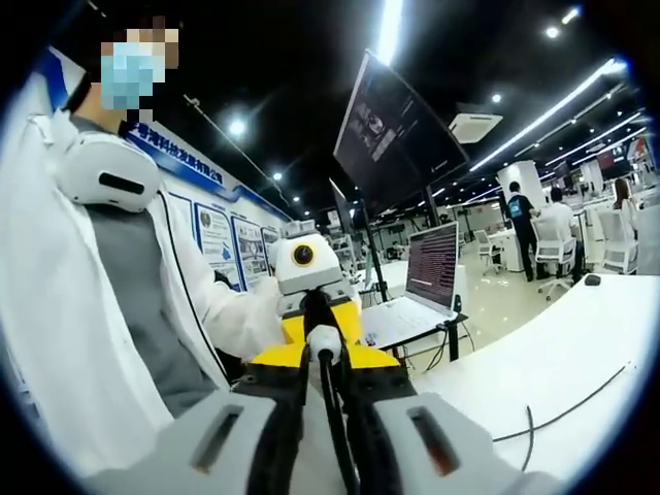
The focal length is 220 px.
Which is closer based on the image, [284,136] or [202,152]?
[202,152]

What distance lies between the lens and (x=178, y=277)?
253 mm

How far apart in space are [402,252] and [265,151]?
3419mm

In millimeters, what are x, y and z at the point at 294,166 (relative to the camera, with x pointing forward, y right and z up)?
(3459, -599, 1393)

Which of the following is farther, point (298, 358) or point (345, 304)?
point (345, 304)

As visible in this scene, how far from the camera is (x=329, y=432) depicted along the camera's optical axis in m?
0.289

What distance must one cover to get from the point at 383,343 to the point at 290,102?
250.6cm

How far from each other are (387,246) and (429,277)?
4.292 meters

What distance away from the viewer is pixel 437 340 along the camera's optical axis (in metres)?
1.834

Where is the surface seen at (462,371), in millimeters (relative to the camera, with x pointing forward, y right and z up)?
(423, 345, -319)

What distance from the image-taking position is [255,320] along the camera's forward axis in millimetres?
333

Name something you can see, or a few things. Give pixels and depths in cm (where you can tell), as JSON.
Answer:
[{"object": "gland", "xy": [322, 341], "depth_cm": 11.4}, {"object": "cable", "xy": [332, 407]}]

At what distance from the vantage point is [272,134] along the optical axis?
2.526 meters

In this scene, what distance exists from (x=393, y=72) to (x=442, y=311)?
61.3 centimetres

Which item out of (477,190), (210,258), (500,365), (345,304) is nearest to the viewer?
(345,304)

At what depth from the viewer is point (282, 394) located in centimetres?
6.4

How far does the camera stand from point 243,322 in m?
0.337

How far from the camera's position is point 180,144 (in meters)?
1.756
